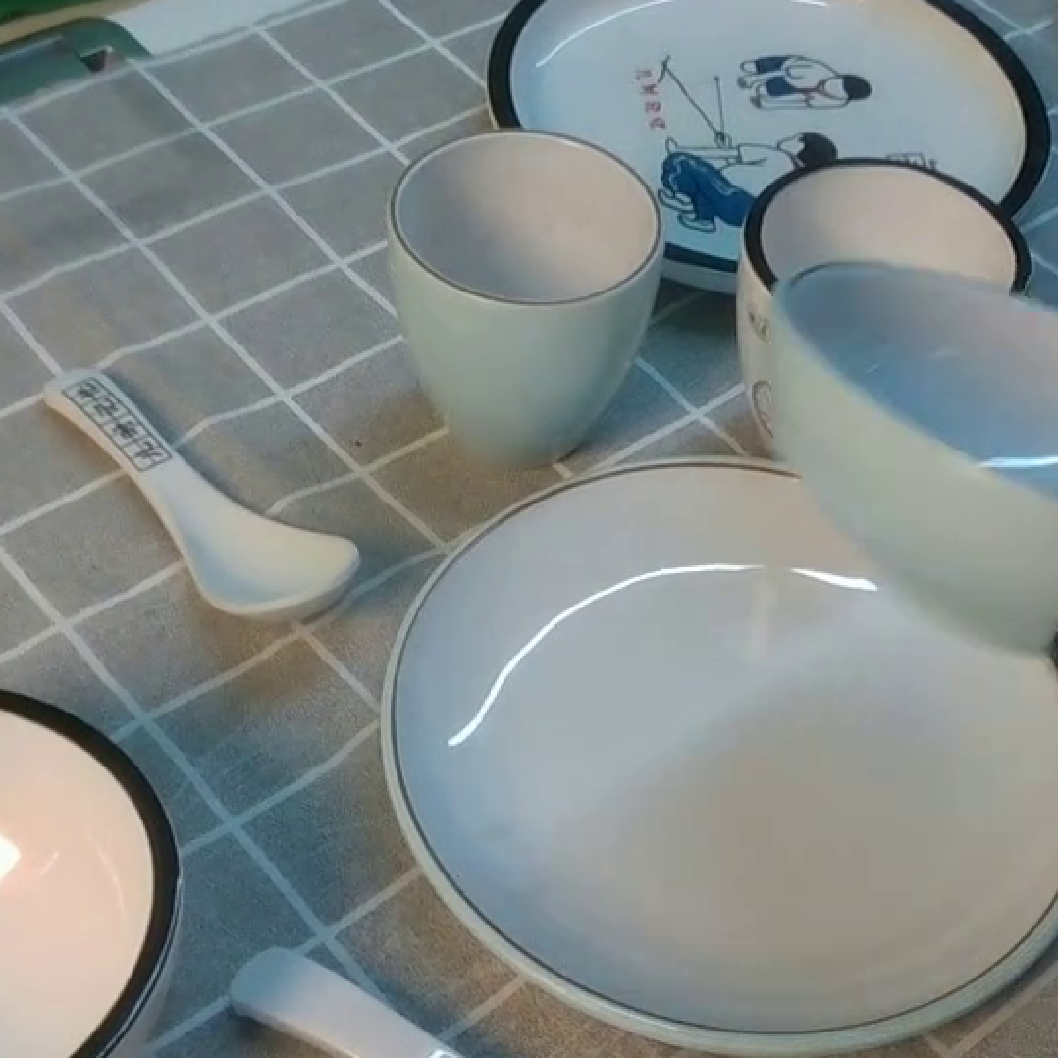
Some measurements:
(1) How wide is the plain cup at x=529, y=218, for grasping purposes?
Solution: 6.7 cm
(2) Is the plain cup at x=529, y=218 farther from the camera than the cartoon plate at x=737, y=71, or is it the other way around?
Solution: the cartoon plate
